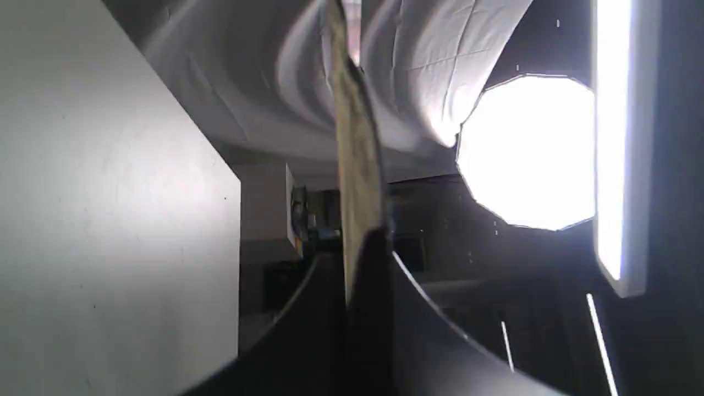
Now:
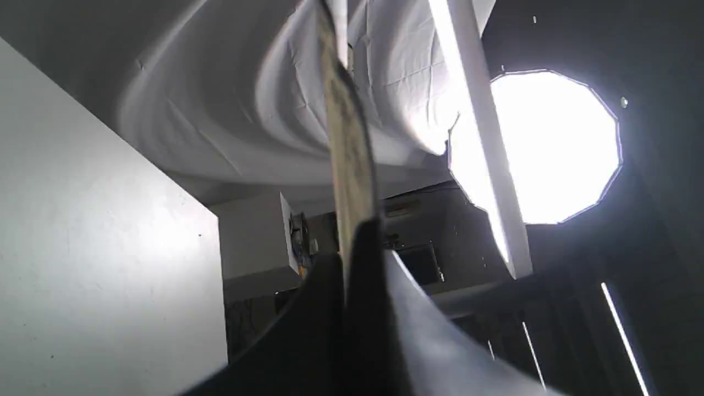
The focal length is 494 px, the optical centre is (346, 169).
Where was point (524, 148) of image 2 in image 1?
[534, 152]
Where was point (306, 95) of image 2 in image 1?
[327, 68]
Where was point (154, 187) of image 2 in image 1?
[192, 145]
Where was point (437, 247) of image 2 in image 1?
[427, 236]
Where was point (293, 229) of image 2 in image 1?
[295, 201]
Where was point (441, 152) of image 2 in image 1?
[450, 144]
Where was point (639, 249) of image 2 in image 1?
hidden
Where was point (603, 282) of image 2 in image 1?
[588, 293]
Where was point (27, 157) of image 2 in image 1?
[88, 100]
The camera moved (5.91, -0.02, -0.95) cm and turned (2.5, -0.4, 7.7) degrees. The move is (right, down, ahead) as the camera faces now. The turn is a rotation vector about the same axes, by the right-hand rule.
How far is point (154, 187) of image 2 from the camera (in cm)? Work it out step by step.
In image 1: (192, 145)
Lens distortion: small
Without the rotation = (192, 145) rotated by (-2.5, 0.4, -7.7) degrees = (195, 187)
Parallax in x = 195 − 154 = 41 px
Pixels from centre = 195 − 346 = -151 px
Depth = (focal length × move right − pixels from centre × move ahead) / parallax = (494 × 5.91 − (-151) × (-0.95)) / 41 = (2919.54 − 143.45) / 41 = 2776.09 / 41 = 67.7 cm
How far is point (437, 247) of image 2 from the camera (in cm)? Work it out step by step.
In image 1: (427, 236)
Lens distortion: small
Without the rotation = (427, 236) rotated by (-2.5, 0.4, -7.7) degrees = (441, 246)
Parallax in x = 441 − 437 = 4 px, too small to triangulate
Depth by eye ≈ 654.0 cm
